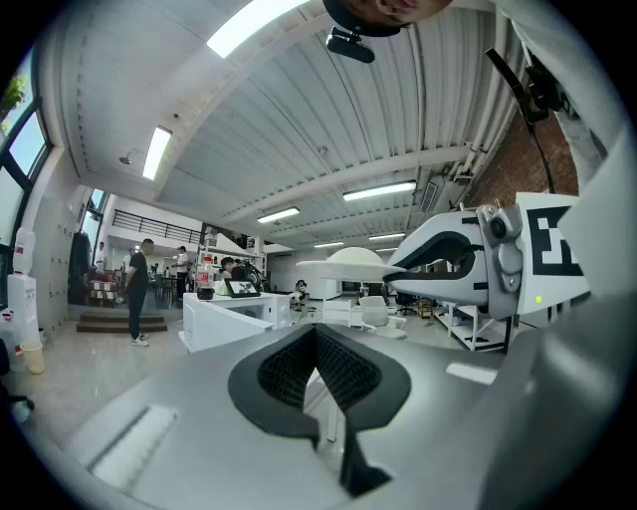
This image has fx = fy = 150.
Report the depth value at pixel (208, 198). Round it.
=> Its depth is about 2.7 meters.
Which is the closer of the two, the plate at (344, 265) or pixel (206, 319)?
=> It looks like the plate at (344, 265) is nearer.
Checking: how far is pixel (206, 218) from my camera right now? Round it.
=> Roughly 3.2 meters from the viewpoint.
